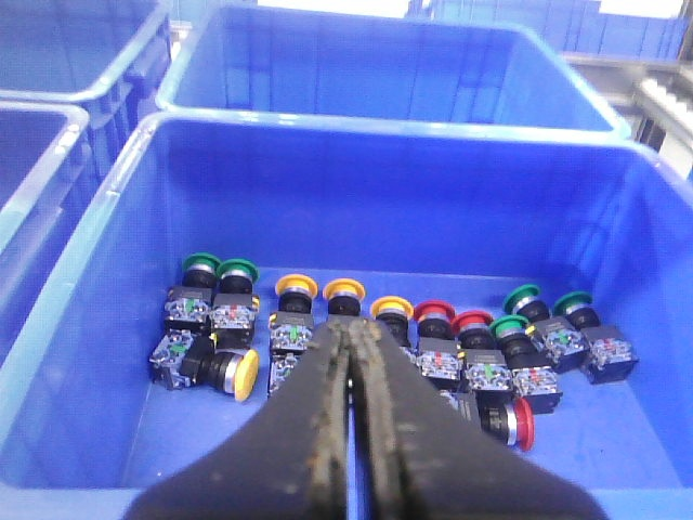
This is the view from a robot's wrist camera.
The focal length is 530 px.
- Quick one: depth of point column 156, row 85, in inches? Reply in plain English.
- From the viewpoint of this photo, point column 156, row 85 is 22 inches away.
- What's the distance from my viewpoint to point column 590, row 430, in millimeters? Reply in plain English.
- Point column 590, row 430 sits 417 millimeters from the camera.
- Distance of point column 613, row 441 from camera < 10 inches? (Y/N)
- N
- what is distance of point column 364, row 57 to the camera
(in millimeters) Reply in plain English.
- The z-distance from the camera to point column 364, row 57 is 683 millimeters.
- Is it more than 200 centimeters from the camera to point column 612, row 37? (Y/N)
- N
